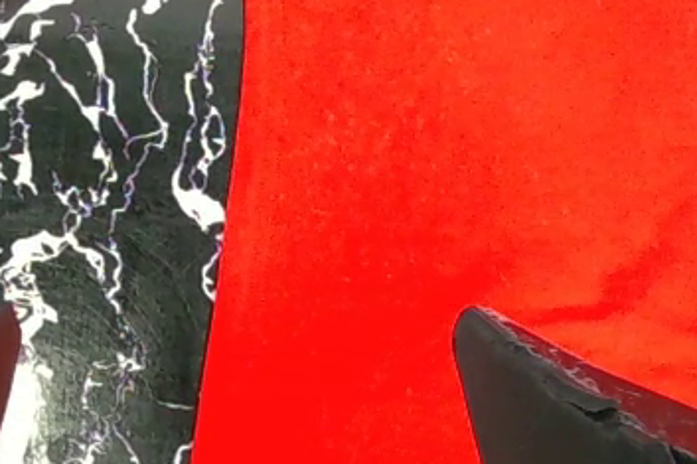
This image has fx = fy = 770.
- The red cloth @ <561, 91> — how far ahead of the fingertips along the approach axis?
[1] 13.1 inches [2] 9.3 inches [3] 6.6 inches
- 2
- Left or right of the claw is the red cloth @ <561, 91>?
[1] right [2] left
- 1
